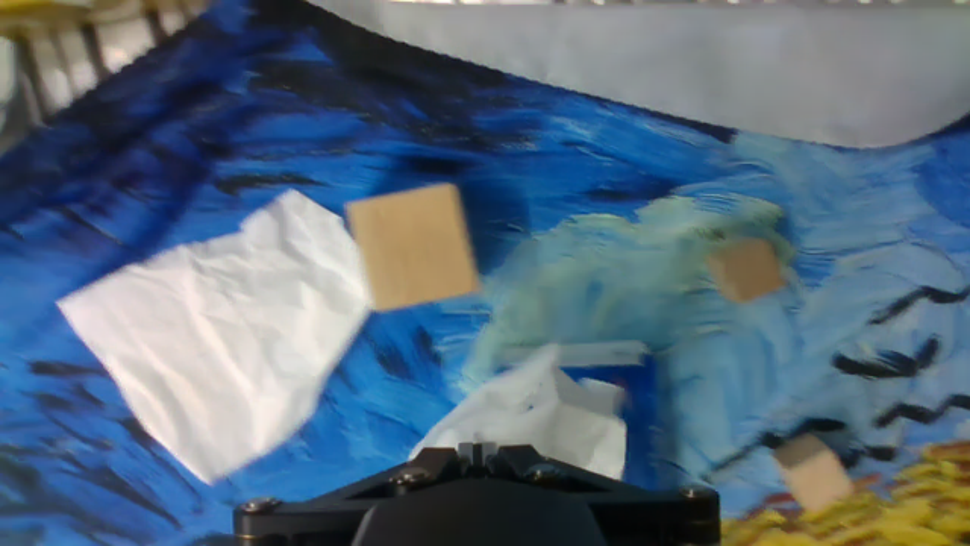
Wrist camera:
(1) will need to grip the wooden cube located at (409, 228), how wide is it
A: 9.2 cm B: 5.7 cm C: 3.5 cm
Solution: B
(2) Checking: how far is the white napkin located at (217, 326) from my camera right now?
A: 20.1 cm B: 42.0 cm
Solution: B
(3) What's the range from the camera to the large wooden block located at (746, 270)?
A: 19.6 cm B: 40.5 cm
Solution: B
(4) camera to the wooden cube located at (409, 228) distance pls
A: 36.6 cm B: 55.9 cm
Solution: A
